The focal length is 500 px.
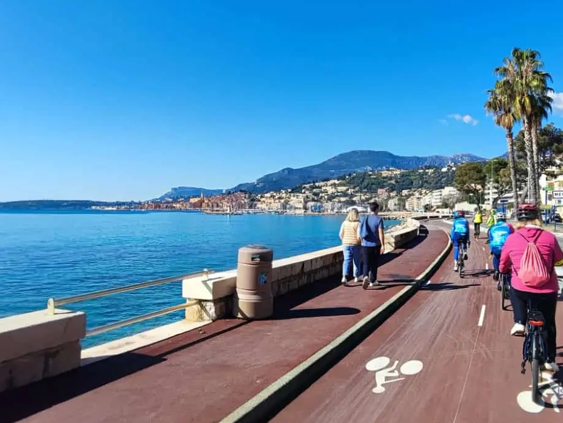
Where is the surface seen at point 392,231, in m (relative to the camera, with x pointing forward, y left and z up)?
(27.09, -6.16, -1.14)

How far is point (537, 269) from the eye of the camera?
4794 mm

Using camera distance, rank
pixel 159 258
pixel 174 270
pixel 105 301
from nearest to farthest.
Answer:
pixel 105 301 < pixel 174 270 < pixel 159 258

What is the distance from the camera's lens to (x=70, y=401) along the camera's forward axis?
16.4 ft

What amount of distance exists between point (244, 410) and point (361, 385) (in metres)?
1.56

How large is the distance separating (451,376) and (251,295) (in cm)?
361

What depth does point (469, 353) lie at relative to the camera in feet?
21.0

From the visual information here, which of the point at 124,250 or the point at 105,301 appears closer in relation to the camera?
the point at 105,301

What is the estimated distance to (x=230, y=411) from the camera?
15.0 feet

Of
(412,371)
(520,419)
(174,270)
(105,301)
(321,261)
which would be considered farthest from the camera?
(174,270)

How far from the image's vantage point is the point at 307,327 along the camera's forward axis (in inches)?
300

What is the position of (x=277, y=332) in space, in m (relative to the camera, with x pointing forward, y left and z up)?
(7.43, 0.03, -1.77)

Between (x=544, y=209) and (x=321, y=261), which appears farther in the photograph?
(x=544, y=209)

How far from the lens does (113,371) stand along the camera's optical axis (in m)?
5.86

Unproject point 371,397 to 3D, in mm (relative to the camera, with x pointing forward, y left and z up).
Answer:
(5120, -940, -1928)

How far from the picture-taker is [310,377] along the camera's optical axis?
565 centimetres

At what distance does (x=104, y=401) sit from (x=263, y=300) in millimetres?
3537

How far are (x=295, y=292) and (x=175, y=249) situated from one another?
41186mm

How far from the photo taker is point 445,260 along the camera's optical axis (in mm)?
18731

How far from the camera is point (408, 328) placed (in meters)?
8.02

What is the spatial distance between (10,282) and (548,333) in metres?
29.5

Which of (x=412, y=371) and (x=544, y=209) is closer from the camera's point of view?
(x=412, y=371)

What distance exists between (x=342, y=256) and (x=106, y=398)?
9340 mm
